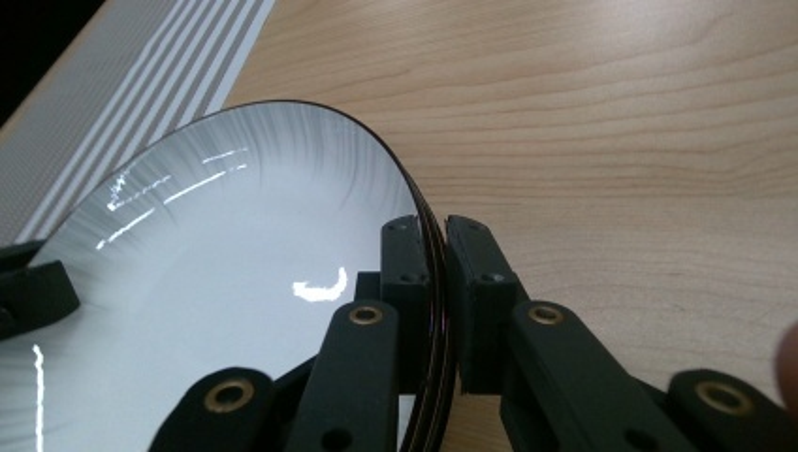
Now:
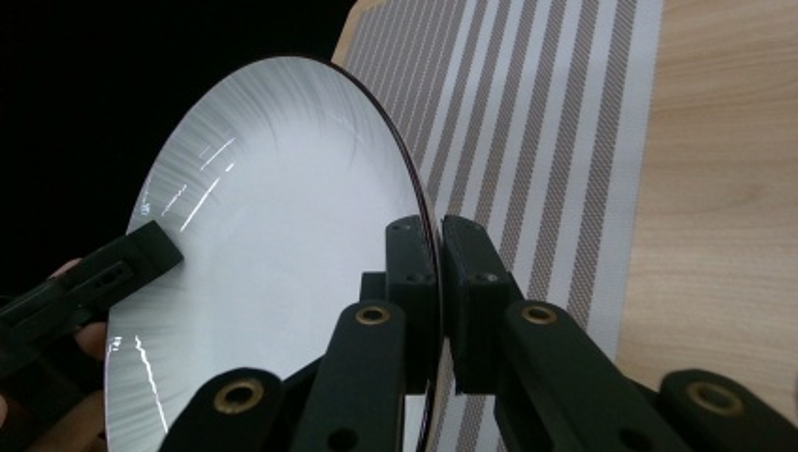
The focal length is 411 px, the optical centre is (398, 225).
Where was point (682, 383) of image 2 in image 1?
on the gripper
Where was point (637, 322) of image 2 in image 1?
[245, 75]
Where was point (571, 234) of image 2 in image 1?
[227, 45]
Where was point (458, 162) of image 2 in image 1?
[178, 29]
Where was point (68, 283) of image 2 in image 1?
moved
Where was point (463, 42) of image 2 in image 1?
out of view
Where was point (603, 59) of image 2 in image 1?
out of view
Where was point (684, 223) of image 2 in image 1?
[283, 22]
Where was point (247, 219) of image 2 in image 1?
out of view
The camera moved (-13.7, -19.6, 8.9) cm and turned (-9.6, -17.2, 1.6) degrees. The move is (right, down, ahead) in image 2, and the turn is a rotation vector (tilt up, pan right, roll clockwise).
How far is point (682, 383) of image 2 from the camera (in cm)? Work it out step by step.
In image 1: it moves with the camera, so can't triangulate
Depth by eye ≈ 5.6 cm
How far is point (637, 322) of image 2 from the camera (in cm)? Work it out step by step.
In image 1: (245, 75)
Lens distortion: small
With the camera's turn undone = (245, 75) rotated by (9.6, 17.2, -1.6) degrees = (364, 7)
Shift in y = 7 - 322 = -315 px
Pixels from centre = 7 - 225 = -218 px
Depth = (focal length * move down - pixels from centre * move ahead) / shift = (411 * (-19.6) - (-218) * 8.9) / (-315) = (-8055.6 - (-1940.2)) / (-315) = -6115.4 / (-315) = 19.4 cm
